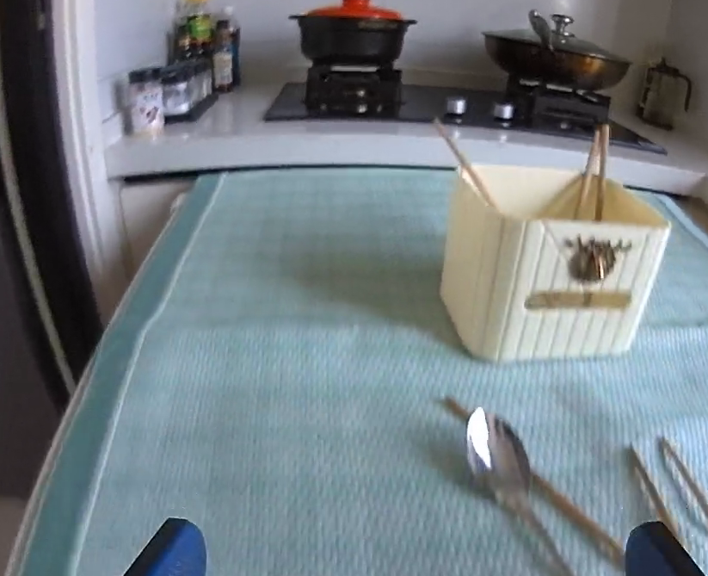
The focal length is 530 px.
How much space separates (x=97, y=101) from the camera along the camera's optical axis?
0.718m

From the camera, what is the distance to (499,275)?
14.81 inches

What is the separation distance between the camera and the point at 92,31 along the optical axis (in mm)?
659

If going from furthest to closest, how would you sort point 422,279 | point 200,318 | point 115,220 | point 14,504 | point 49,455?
point 14,504, point 115,220, point 422,279, point 200,318, point 49,455

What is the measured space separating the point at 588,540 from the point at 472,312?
19.7 centimetres

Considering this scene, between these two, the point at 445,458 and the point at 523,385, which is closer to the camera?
the point at 445,458

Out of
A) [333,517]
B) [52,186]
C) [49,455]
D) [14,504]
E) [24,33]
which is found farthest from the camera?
[14,504]

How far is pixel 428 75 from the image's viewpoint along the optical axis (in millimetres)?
1277

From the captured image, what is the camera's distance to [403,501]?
298 millimetres

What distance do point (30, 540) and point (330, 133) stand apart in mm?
670

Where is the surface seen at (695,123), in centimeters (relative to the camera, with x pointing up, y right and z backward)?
(45.9, 84.2, -110.9)

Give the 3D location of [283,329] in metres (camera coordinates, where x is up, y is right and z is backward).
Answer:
(-0.033, -0.058, -0.437)

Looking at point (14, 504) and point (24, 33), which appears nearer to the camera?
point (24, 33)

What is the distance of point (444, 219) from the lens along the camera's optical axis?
65.4cm

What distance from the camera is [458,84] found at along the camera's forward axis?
128.0 centimetres

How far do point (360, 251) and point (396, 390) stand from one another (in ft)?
0.731

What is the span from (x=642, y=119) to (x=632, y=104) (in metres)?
0.108

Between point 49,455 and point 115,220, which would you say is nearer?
point 49,455

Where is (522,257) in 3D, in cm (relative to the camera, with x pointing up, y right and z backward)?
(2.4, 11.8, -36.3)

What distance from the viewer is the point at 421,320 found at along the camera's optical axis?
0.461 m

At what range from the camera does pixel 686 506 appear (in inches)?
11.00

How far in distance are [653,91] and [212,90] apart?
108.6 cm

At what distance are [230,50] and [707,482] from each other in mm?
1215
